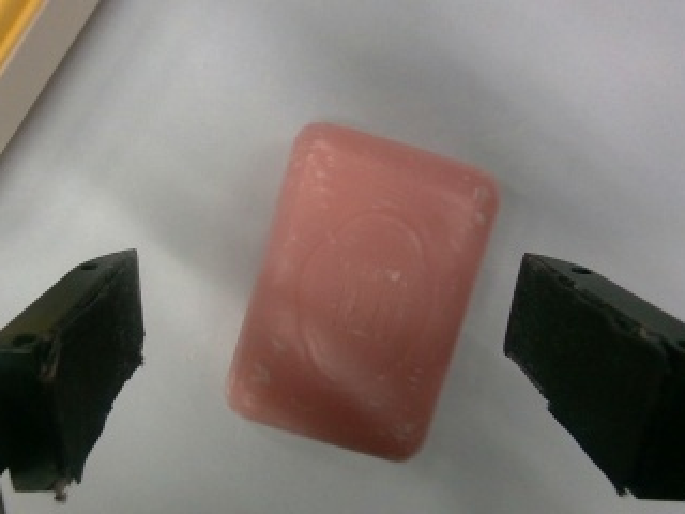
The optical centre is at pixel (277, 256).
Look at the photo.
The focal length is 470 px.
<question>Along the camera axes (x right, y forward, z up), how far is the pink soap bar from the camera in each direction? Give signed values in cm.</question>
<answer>(2.6, 10.9, 1.1)</answer>
